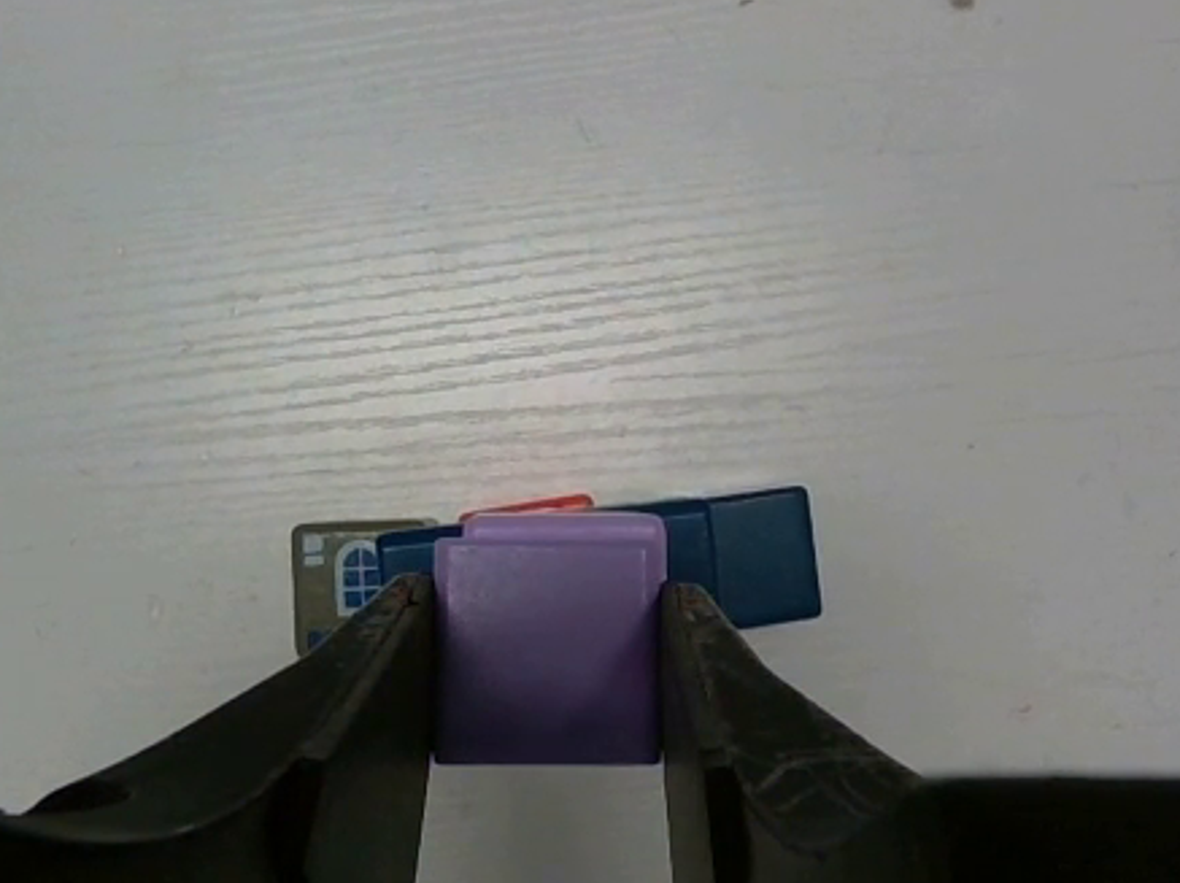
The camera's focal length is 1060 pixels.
What does the dark blue block located at (765,554) measure across? In m, please. Answer: 0.022 m
Between the small purple wooden cube located at (549,595) and the dark blue block located at (765,554), what's the distance? In m, please. Answer: 0.105 m
Which one is more distant from the lens: the small purple wooden cube or the dark blue block located at (765,554)? Answer: The dark blue block
